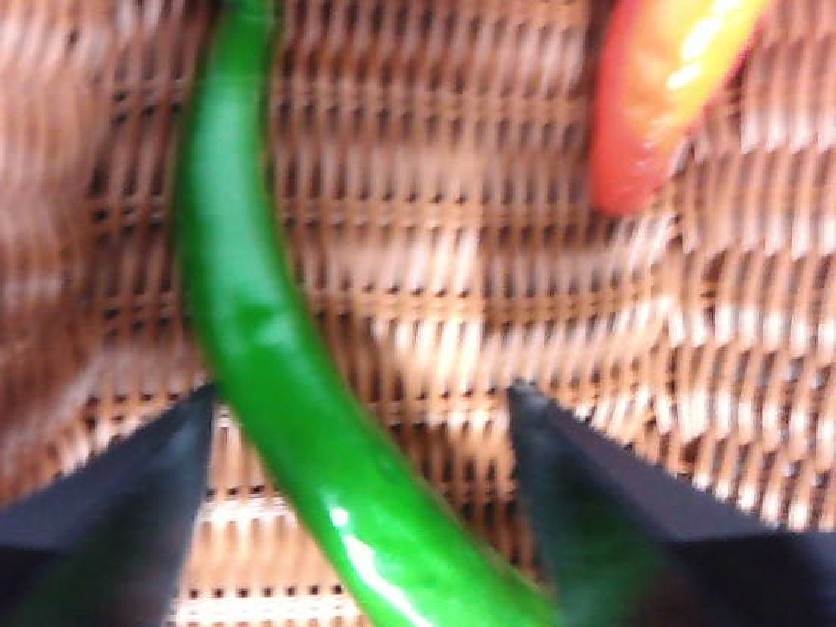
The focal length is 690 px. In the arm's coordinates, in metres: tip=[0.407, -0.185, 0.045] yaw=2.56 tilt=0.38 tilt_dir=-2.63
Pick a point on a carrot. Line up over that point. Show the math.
Carrot: pixel (685, 37)
Where the gripper would land: (362, 403)
Offset right in the image ≈ 0.060 m
Offset up in the image ≈ 0.069 m
Image right, in the arm's axes = (cos(yaw), sin(yaw)) = (cos(2.56), sin(2.56)) = (-0.836, 0.549)
Image up, in the arm's axes = (-sin(yaw), cos(yaw)) = (-0.549, -0.836)
Move = offset right × image right + offset up × image up = 0.060 × (-0.836, 0.549) + 0.069 × (-0.549, -0.836) = (-0.088, -0.025) m
Goal = tip + move = (0.407, -0.185) + (-0.088, -0.025) = (0.319, -0.210) m
Distance to move = √((-0.088)² + (-0.025)²) = 0.091 m
Lined up to begin with (within 0.02 m)? 0.091 ≥ 0.02, so no
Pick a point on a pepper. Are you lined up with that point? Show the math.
Pepper: pixel (264, 356)
Where the gripper would land: (362, 403)
Offset right in the image ≈ -0.020 m
Offset up in the image ≈ 0.010 m
Image right, in the arm's axes = (cos(yaw), sin(yaw)) = (cos(2.56), sin(2.56)) = (-0.836, 0.549)
Image up, in the arm's axes = (-sin(yaw), cos(yaw)) = (-0.549, -0.836)
Move = offset right × image right + offset up × image up = -0.020 × (-0.836, 0.549) + 0.010 × (-0.549, -0.836) = (0.011, -0.019) m
Goal = tip + move = (0.407, -0.185) + (0.011, -0.019) = (0.418, -0.204) m
Distance to move = √(0.011² + (-0.019)²) = 0.022 m
Lined up (within 0.02 m)? 0.022 ≥ 0.02, so no
